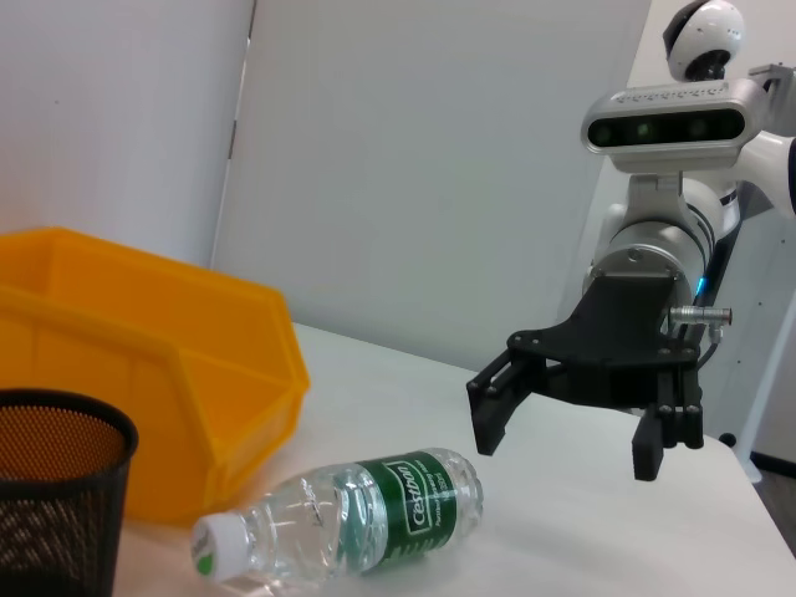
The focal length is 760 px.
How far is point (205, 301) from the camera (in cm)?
53.6
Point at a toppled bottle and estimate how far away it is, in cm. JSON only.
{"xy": [342, 518], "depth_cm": 40.8}
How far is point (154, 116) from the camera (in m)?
0.676
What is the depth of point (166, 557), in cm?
42.0
